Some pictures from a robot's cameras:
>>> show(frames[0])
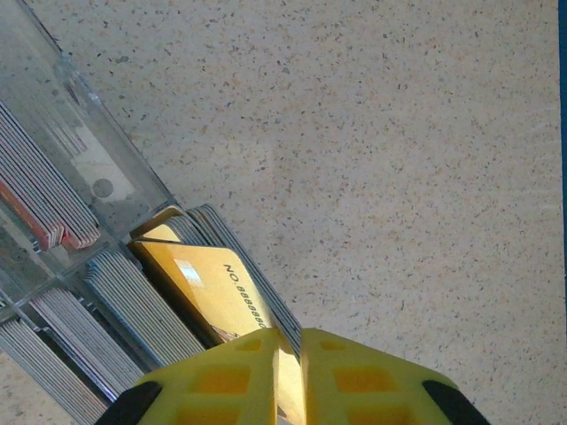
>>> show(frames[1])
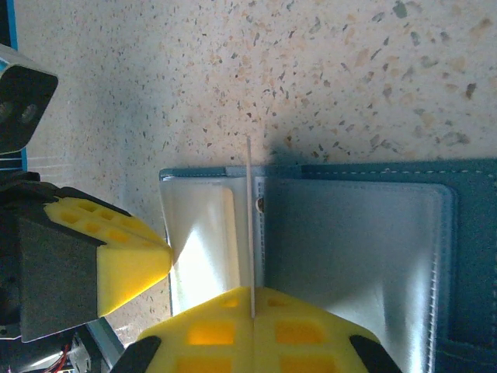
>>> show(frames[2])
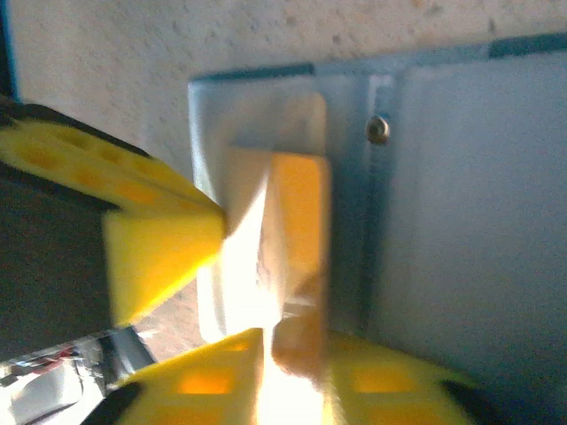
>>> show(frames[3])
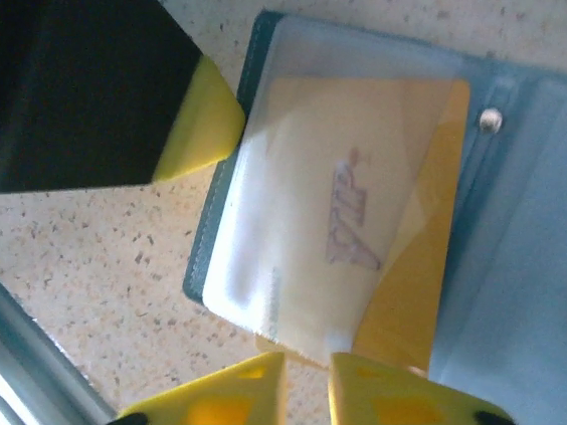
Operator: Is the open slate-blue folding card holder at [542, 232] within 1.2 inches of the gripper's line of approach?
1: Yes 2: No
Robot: 2
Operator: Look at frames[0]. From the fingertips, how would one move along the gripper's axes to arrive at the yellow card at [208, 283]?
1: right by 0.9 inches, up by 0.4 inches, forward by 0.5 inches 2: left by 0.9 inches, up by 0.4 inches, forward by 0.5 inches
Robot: 2
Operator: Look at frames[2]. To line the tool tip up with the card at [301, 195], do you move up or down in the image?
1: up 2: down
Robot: 1
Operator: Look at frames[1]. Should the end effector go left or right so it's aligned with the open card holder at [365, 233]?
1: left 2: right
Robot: 2
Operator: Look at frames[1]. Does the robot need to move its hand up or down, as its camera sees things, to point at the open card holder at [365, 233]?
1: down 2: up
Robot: 2
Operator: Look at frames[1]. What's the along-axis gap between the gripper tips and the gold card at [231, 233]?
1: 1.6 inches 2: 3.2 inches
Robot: 1
